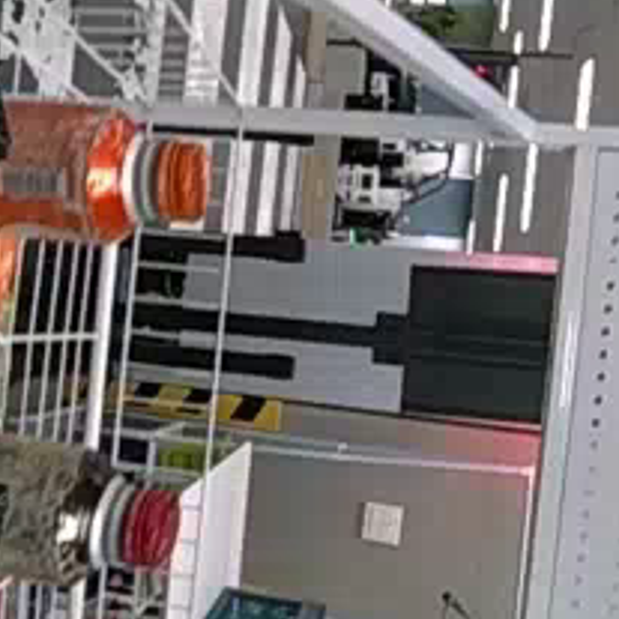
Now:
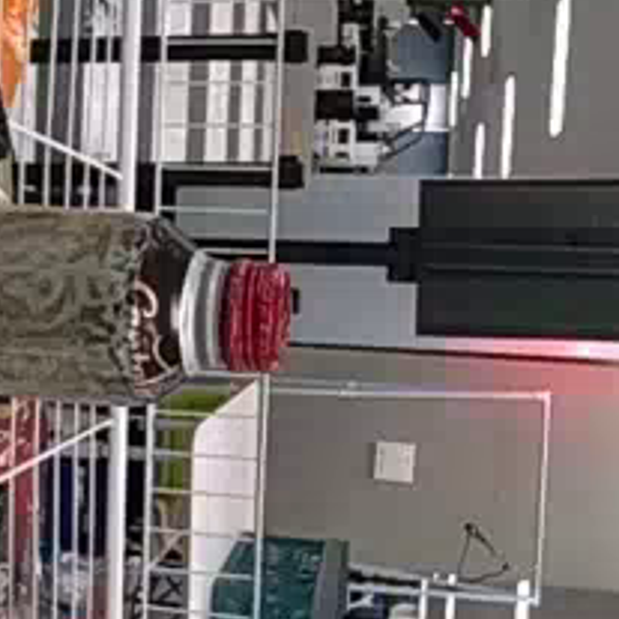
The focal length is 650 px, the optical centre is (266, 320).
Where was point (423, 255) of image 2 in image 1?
[408, 341]
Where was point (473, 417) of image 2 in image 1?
[461, 485]
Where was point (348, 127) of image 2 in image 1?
[372, 172]
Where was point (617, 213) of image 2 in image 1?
hidden
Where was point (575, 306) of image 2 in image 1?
hidden
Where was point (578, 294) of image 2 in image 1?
hidden
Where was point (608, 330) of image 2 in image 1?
hidden
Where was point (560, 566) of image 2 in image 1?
out of view
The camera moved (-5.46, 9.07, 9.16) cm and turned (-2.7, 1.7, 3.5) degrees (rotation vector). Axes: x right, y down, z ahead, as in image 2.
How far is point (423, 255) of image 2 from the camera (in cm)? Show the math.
Same point in image 1: (408, 341)
Lens distortion: small
With the camera's turn undone = (408, 341) rotated by (2.7, -1.7, -3.5) degrees = (388, 302)
Shift in y = 302 - 255 = 47 px
Pixels from centre = 302 - 320 = -18 px
Depth = (focal length * move down - pixels from centre * move ahead) / shift = (650 * 9.07 - (-18) * 9.16) / 47 = (5895.5 - (-164.88)) / 47 = 6060.38 / 47 = 128.9 cm
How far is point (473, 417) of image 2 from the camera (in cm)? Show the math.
Same point in image 1: (461, 485)
Lens distortion: small
With the camera's turn undone = (461, 485) rotated by (2.7, -1.7, -3.5) degrees = (447, 440)
Shift in x = 447 - 473 = -26 px
Pixels from centre = 447 - 266 = 181 px
Depth = (focal length * move right - pixels from centre * move ahead) / shift = (650 * (-5.46) - 181 * 9.16) / (-26) = (-3549 - 1657.96) / (-26) = -5206.96 / (-26) = 200.3 cm
